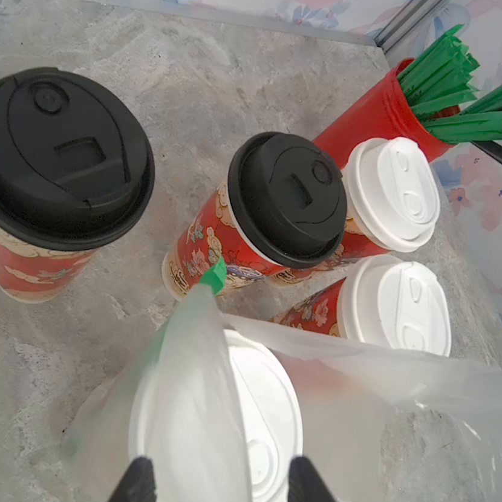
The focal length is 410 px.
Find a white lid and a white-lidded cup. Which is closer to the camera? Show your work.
White lid: at (391, 304), depth ≈ 25.4 cm
White-lidded cup: at (270, 407), depth ≈ 19.5 cm
Depths: 19.5 < 25.4
Closer to the camera: white-lidded cup
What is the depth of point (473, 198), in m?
0.709
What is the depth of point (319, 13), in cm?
65.5
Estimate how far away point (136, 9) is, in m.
0.472
